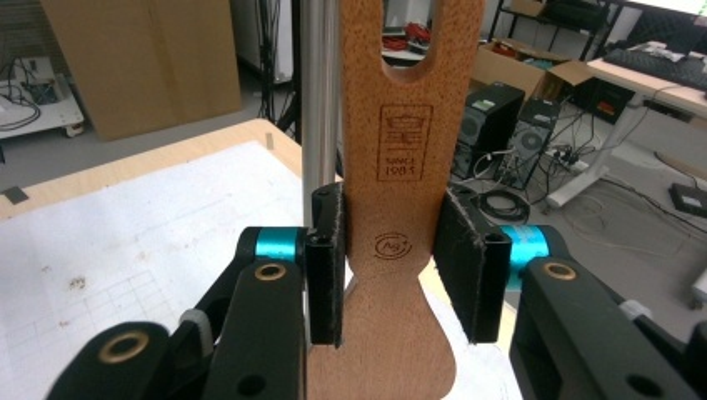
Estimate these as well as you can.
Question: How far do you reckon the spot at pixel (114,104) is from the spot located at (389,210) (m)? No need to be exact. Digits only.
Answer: 2.1

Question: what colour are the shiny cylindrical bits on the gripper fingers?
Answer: bright blue

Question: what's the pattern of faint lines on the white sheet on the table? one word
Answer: grid

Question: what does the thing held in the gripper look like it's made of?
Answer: brown wood

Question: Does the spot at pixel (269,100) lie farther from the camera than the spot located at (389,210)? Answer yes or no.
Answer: yes

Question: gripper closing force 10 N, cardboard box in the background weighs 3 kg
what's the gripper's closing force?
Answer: 10 N

